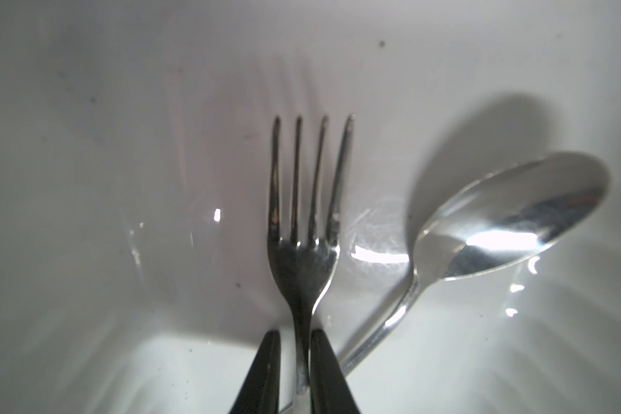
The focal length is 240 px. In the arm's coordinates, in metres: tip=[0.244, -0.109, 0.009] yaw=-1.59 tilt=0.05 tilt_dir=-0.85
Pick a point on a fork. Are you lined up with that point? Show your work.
Fork: at (302, 262)
Going straight down, the gripper lands at: (291, 346)
Offset right in the picture ≈ 0.003 m
Offset up in the picture ≈ 0.039 m
Picture right, in the arm's axes = (cos(yaw), sin(yaw)) = (cos(-1.59), sin(-1.59)) = (-0.019, -1.000)
Picture up, in the arm's axes = (-sin(yaw), cos(yaw)) = (1.000, -0.019)
Move = offset right · picture right + offset up · picture up = 0.003 · (-0.019, -1.000) + 0.039 · (1.000, -0.019) = (0.039, -0.004) m
Goal = tip + move = (0.244, -0.109) + (0.039, -0.004) = (0.283, -0.113) m
Distance to move = √(0.039² + (-0.004)²) = 0.039 m
Lined up (within 0.02 m)? 0.039 ≥ 0.02, so no
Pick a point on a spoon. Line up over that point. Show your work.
Spoon: at (510, 214)
Going straight down, the gripper lands at: (291, 346)
Offset right in the picture ≈ 0.056 m
Offset up in the picture ≈ 0.058 m
Picture right, in the arm's axes = (cos(yaw), sin(yaw)) = (cos(-1.59), sin(-1.59)) = (-0.019, -1.000)
Picture up, in the arm's axes = (-sin(yaw), cos(yaw)) = (1.000, -0.019)
Move = offset right · picture right + offset up · picture up = 0.056 · (-0.019, -1.000) + 0.058 · (1.000, -0.019) = (0.057, -0.057) m
Goal = tip + move = (0.244, -0.109) + (0.057, -0.057) = (0.301, -0.166) m
Distance to move = √(0.057² + (-0.057)²) = 0.081 m
Lined up to begin with (within 0.02 m)? 0.081 ≥ 0.02, so no
